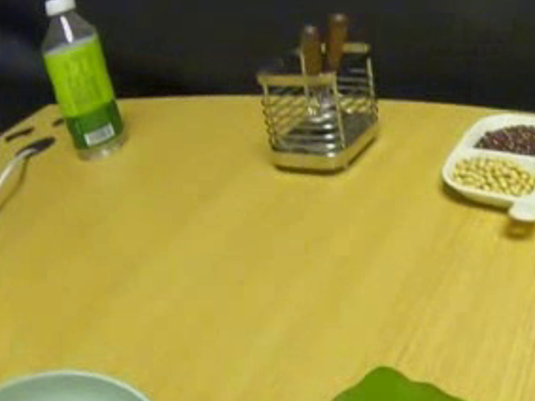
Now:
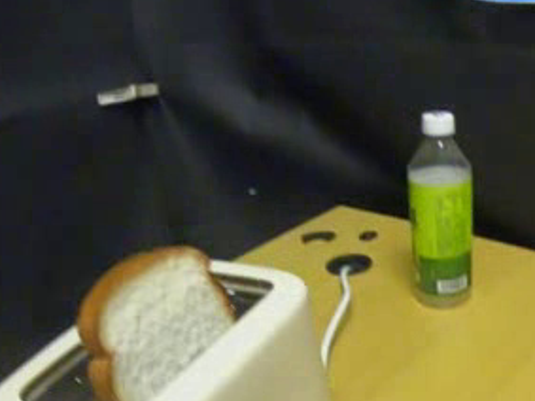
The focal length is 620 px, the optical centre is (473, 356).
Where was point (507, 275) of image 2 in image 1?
[159, 119]
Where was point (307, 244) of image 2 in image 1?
[9, 142]
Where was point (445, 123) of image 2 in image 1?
[65, 2]
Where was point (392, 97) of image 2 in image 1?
out of view
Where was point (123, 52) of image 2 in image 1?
out of view
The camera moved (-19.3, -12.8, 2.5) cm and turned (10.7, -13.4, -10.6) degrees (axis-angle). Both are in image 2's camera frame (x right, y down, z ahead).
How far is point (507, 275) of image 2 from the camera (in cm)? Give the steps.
In image 1: (159, 119)
Lens distortion: too large to triangulate
Depth by eye ≈ 70.9 cm
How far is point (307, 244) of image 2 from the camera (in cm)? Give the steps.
In image 1: (9, 142)
Lens distortion: too large to triangulate
Depth by eye ≈ 80.5 cm
